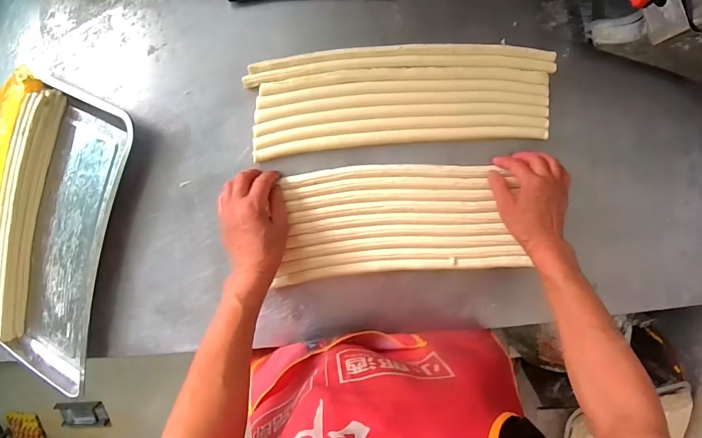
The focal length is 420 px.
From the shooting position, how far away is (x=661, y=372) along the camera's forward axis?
27.42 inches

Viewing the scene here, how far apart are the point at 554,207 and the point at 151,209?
0.563 m

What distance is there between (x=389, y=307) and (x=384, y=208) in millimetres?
146

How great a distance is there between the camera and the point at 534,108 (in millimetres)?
535

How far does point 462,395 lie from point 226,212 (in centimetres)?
35.3

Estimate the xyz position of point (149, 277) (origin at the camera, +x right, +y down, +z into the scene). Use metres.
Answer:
(-0.316, 0.071, 0.587)

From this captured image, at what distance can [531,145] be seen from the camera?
54.6cm

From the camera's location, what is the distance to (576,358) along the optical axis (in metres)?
0.394

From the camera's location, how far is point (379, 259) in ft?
1.888

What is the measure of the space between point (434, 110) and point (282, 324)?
36.5 cm

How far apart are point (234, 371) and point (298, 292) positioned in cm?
19.7

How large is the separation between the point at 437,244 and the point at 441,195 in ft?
0.223

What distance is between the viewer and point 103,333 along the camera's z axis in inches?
24.46

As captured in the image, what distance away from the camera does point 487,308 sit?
59.2 cm

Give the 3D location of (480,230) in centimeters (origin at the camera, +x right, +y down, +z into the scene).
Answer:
(17.9, 1.4, 56.0)

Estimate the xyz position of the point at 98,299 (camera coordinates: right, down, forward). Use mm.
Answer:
(-436, 103, 602)

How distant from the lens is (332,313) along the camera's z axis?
0.597 m

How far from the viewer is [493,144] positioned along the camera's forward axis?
21.69 inches

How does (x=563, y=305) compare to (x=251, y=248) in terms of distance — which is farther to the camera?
(x=251, y=248)
